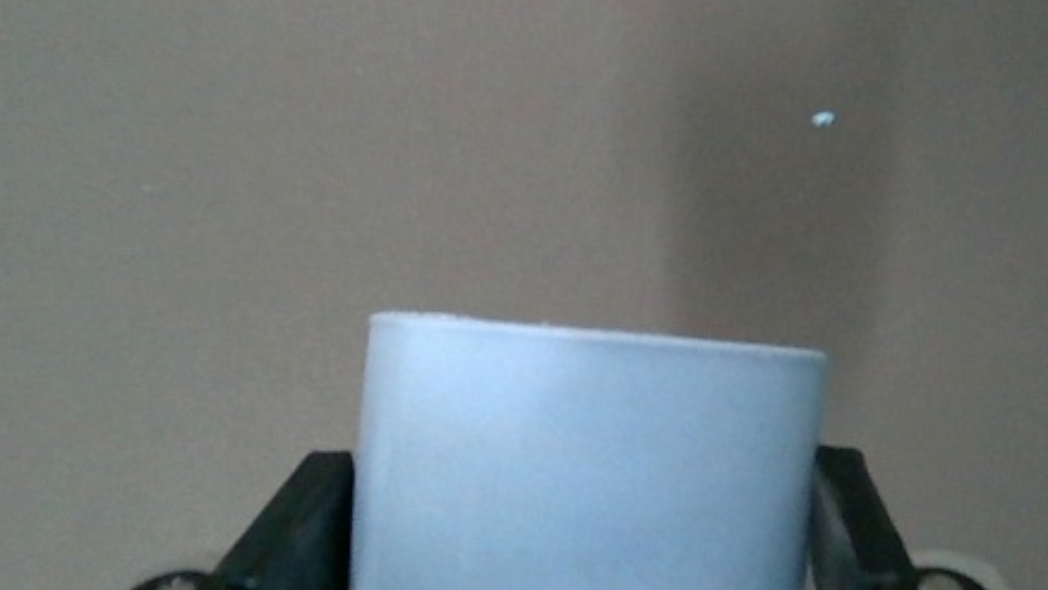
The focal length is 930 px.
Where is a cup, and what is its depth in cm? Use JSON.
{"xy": [583, 502], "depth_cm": 12.3}
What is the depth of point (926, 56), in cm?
33.1
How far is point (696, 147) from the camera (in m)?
0.327
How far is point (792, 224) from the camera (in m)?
0.326
